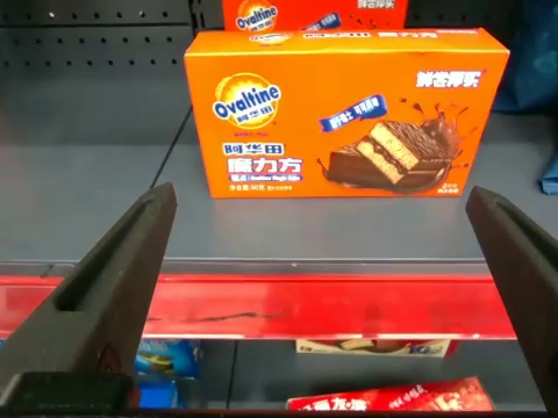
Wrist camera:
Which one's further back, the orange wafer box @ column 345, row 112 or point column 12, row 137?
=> point column 12, row 137
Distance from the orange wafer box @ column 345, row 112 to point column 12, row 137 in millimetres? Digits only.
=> 318
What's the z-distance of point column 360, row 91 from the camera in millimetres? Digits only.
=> 226
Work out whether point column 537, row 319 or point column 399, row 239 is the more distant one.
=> point column 399, row 239
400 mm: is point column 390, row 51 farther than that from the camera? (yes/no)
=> no
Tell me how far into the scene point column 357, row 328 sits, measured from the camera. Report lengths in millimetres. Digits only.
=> 234
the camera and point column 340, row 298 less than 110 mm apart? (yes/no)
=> no
